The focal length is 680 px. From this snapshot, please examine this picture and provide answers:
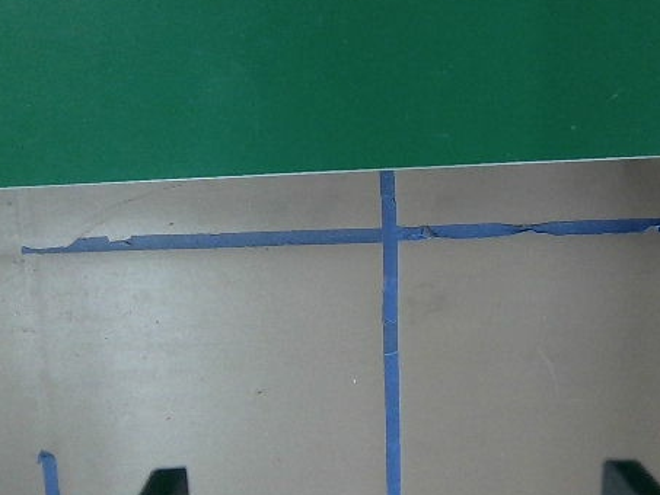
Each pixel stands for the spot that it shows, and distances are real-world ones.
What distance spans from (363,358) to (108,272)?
18.4 cm

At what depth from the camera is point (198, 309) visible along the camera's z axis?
0.468 m

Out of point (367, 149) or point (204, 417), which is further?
point (204, 417)

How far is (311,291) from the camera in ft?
1.524

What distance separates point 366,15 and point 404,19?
21 mm

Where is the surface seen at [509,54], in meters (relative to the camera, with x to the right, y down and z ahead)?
(0.098, -0.105, 0.366)

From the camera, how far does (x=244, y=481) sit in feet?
1.608

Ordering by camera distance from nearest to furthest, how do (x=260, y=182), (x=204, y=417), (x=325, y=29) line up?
(x=325, y=29)
(x=260, y=182)
(x=204, y=417)

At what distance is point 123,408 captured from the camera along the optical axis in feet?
1.579

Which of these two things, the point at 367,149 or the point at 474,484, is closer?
the point at 367,149

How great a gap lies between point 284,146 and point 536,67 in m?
0.145

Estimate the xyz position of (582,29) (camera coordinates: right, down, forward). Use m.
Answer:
(0.137, -0.119, 0.364)

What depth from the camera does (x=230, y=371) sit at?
475 millimetres

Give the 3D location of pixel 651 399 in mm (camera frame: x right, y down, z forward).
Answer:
(227, 107, 475)

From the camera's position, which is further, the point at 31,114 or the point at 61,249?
the point at 61,249

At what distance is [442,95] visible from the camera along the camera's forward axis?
37.0 centimetres

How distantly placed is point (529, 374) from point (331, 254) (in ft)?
0.534

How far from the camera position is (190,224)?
1.499ft

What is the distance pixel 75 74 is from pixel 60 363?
209mm

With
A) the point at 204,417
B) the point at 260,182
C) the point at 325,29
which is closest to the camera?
the point at 325,29

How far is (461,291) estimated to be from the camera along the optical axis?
1.519 feet

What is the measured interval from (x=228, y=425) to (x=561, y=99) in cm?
30.9

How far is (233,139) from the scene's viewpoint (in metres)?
0.375
